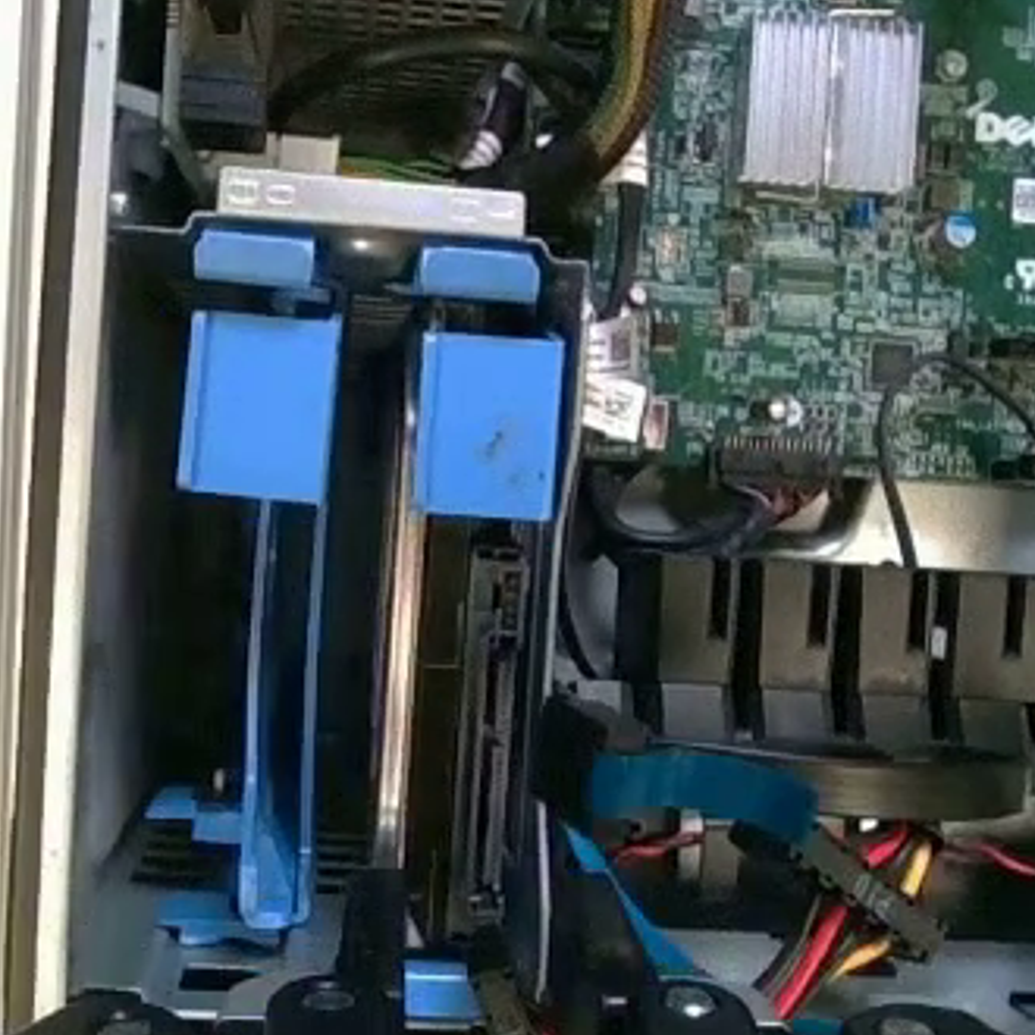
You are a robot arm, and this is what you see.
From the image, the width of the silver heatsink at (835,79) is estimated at 4.5 centimeters.
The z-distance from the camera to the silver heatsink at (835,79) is 31.1 centimeters.
